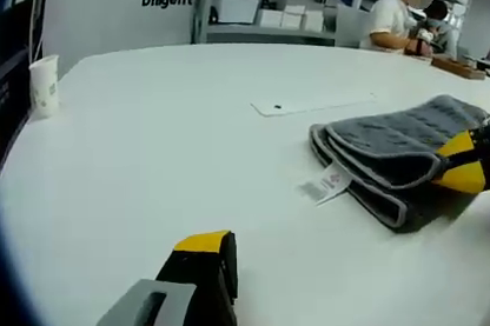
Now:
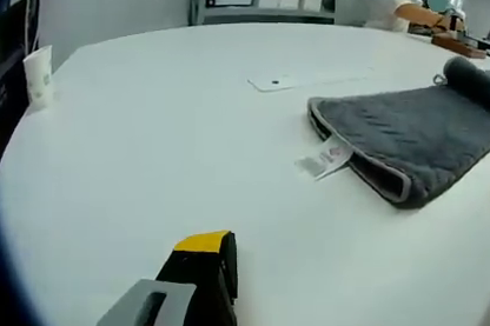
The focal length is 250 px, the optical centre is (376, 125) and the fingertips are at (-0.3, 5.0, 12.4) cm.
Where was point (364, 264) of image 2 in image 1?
[362, 283]
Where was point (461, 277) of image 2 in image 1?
[455, 294]
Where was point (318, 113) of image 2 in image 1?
[319, 140]
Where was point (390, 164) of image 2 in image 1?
[387, 191]
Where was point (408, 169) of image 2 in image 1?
[404, 195]
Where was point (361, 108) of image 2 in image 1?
[360, 135]
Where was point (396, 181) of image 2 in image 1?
[392, 207]
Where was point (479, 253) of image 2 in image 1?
[473, 272]
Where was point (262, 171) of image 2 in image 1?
[265, 195]
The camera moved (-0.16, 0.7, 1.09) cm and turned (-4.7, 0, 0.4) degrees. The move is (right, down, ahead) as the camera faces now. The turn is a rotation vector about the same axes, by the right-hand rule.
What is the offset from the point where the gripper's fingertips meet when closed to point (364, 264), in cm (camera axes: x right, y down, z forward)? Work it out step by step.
In image 1: (362, 283)
Lens distortion: too large to triangulate
Depth: about 13.3 cm
Right of the camera: about -0.7 cm
Down from the camera: about 8.3 cm
From the fingertips = (right, down, depth) - fingertips = (-0.7, 8.3, 13.3) - (-0.3, 5.0, 12.4) = (-0.4, 3.3, 0.9) cm
Would closing now pinch that exact spot? no
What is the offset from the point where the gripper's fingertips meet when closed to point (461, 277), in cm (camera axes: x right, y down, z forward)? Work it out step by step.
In image 1: (455, 294)
Lens distortion: too large to triangulate
Depth: about 13.3 cm
Right of the camera: about 5.5 cm
Down from the camera: about 9.8 cm
From the fingertips = (right, down, depth) - fingertips = (5.5, 9.8, 13.3) - (-0.3, 5.0, 12.4) = (5.8, 4.8, 0.9) cm
Would closing now pinch that exact spot? no
